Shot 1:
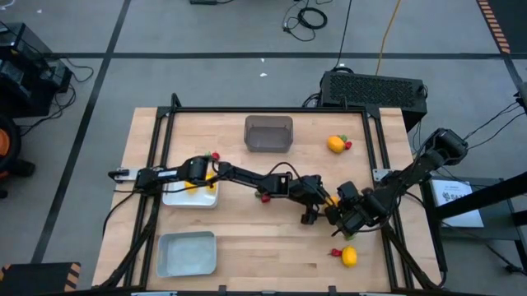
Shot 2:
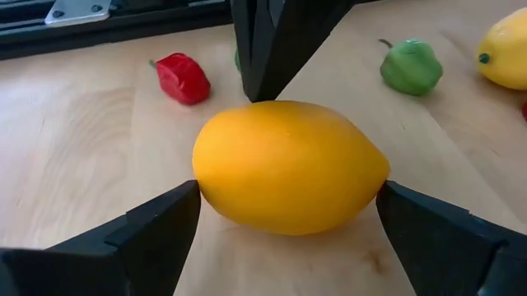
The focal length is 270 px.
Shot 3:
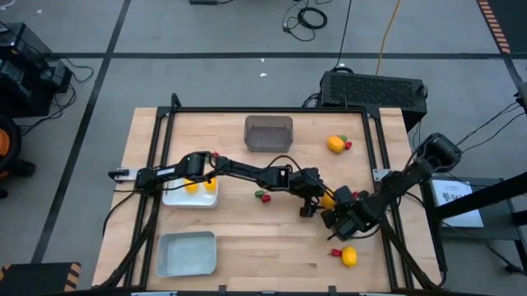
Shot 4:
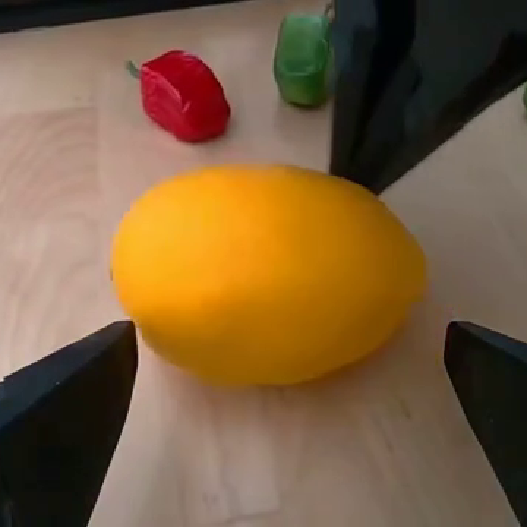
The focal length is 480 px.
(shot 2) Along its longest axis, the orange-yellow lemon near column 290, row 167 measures 0.070 m.
